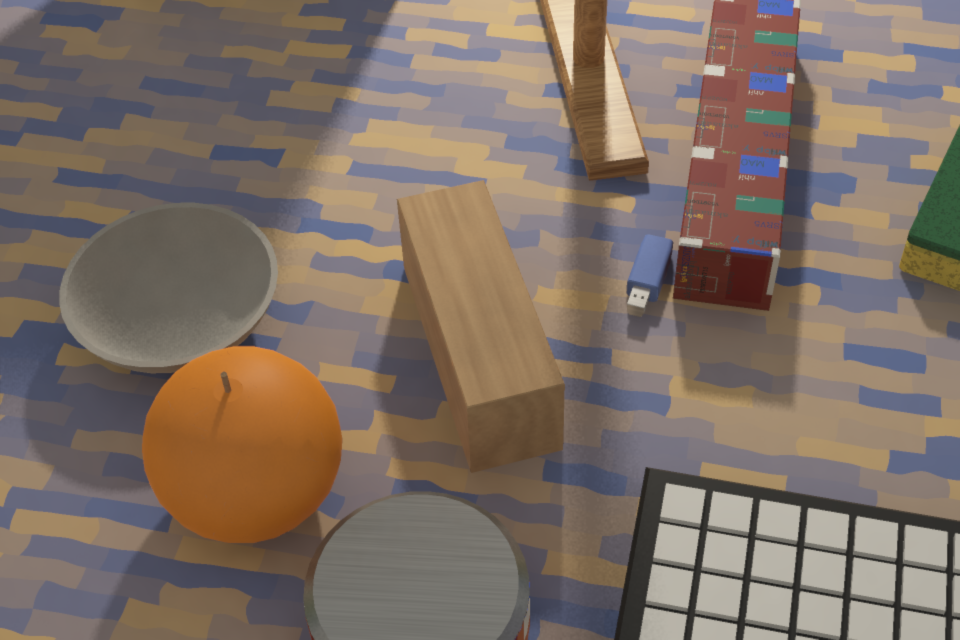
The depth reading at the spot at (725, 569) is 55.2 cm.
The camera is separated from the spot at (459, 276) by 61.0 cm.
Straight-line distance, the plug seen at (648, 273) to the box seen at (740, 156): 7.1 cm.
